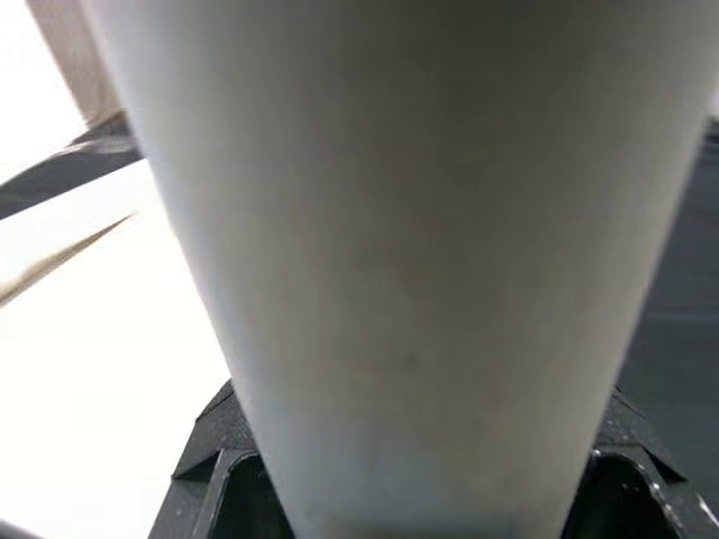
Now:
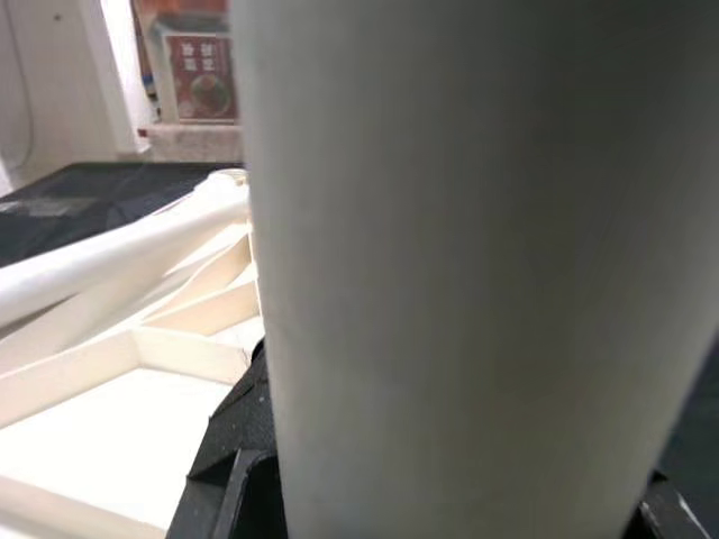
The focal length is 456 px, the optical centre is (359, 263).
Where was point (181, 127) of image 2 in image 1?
hidden
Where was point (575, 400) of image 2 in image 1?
[425, 332]
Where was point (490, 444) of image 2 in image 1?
[351, 377]
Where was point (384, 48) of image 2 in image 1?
out of view
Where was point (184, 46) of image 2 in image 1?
out of view
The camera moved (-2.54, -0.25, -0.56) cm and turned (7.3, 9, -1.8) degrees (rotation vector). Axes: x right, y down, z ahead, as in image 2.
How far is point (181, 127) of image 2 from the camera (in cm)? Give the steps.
In image 1: hidden, so can't triangulate
Depth by eye ≈ 103.9 cm
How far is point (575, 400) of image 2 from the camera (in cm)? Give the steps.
In image 1: (425, 332)
Lens distortion: small
Corrected for the turn = (425, 332) rotated by (-7.3, -9, 1.8) degrees = (351, 393)
Disparity in x = 351 - 575 = -224 px
Pixels from centre = 351 - 359 = -8 px
Depth = (focal length * move right - pixels from centre * move ahead) / disparity = (456 * (-2.54) - (-8) * (-0.56)) / (-224) = (-1158.24 - 4.48) / (-224) = -1162.72 / (-224) = 5.2 cm
